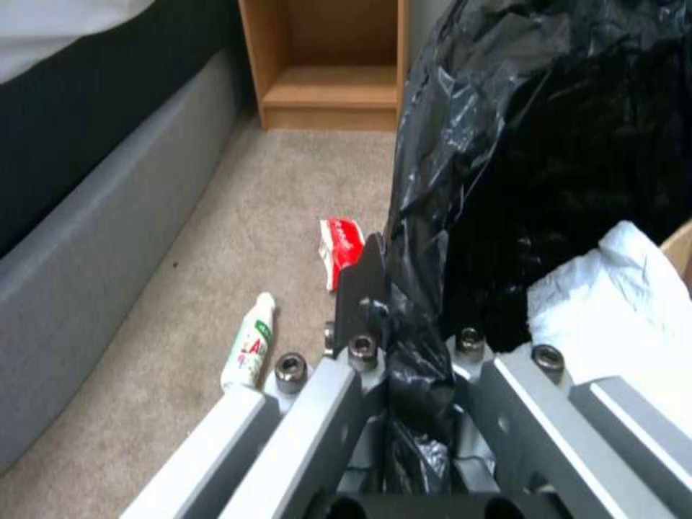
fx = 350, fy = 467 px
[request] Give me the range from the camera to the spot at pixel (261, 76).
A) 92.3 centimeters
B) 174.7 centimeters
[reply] A) 92.3 centimeters
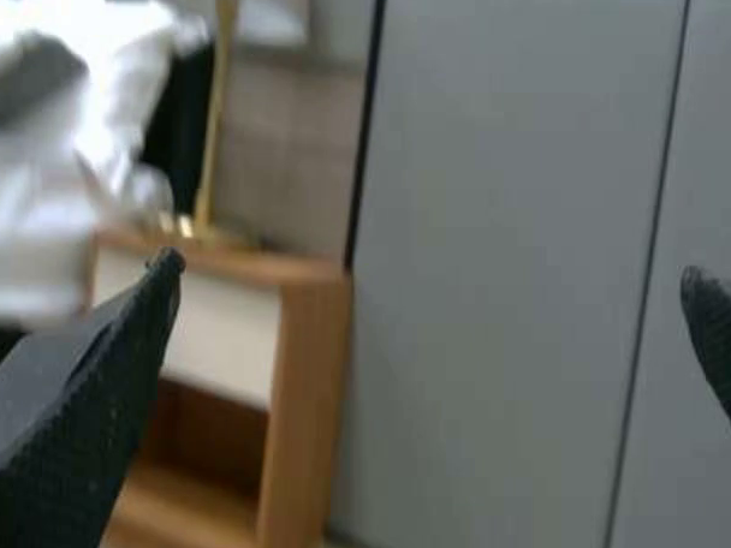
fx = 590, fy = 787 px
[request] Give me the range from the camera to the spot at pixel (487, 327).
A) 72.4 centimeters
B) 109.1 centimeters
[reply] B) 109.1 centimeters
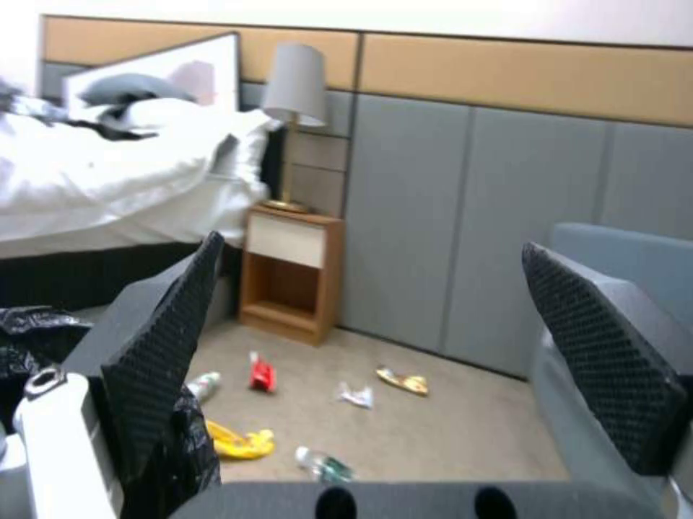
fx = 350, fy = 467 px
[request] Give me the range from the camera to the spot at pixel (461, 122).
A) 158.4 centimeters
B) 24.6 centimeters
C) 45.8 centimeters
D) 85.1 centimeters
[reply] A) 158.4 centimeters
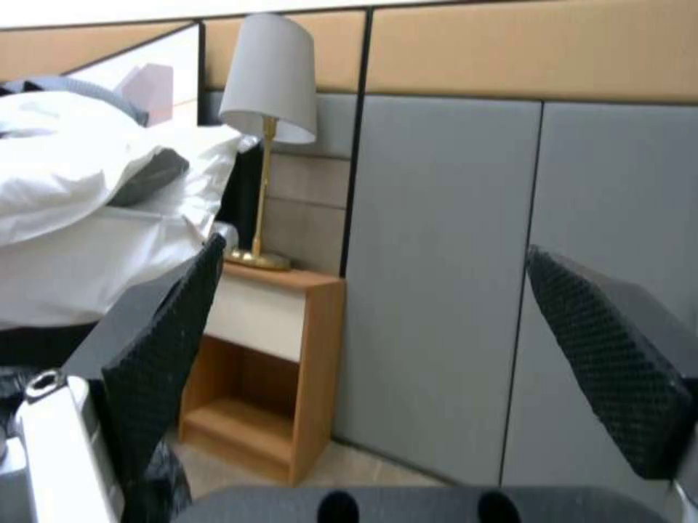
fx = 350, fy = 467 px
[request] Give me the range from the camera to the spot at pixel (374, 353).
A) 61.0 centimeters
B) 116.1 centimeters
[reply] B) 116.1 centimeters
